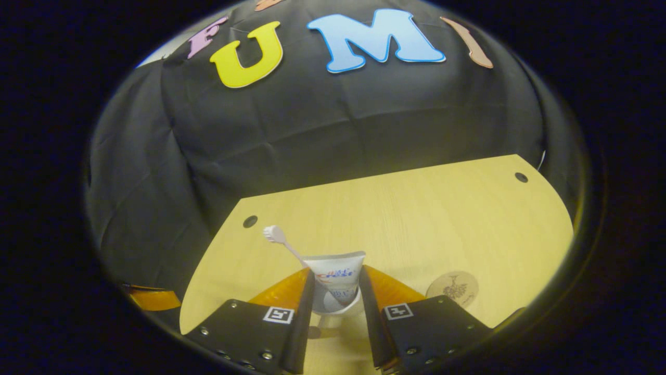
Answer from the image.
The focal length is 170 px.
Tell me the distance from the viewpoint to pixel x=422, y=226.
~28.5 cm.
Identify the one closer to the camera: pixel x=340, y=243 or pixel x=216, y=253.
Pixel x=340, y=243.
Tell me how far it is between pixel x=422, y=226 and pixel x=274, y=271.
~31.5 cm.
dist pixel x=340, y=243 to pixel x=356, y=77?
~47.2 cm.
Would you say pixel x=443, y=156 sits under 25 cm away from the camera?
No.
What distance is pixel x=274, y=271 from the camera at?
~29.5 cm.
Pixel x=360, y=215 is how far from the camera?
~36.7 cm.
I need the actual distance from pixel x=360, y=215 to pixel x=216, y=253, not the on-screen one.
~44.3 cm.
